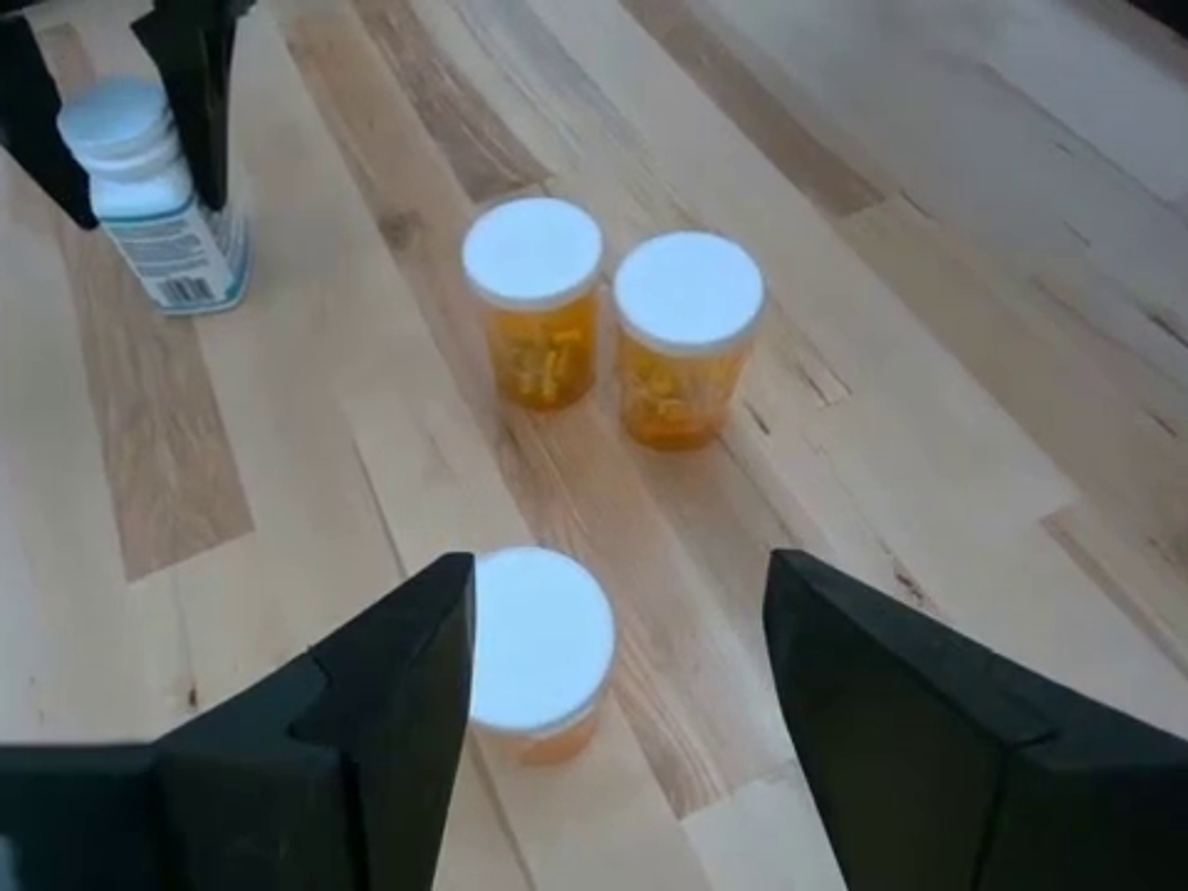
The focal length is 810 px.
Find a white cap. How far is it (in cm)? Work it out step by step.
Position in the image: (545, 617)
Opposite edges: (540, 732), (547, 549)
Apparent size = √((547 − 540)² + (732 − 549)²) = 183 px
Actual size ≈ 4.4 cm
Distance from the camera = focal length × actual size / apparent size = 810 × 4.4 / 183 = 19.5 cm
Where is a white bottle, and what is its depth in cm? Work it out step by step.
Position in the image: (181, 243)
Opposite edges: (107, 230), (192, 178)
Apparent size = √((192 − 107)² + (230 − 178)²) = 100 px
Actual size ≈ 3.7 cm
Distance from the camera = focal length × actual size / apparent size = 810 × 3.7 / 100 = 30.0 cm
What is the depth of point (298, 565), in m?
0.28
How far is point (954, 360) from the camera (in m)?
0.31
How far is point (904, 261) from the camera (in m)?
0.33
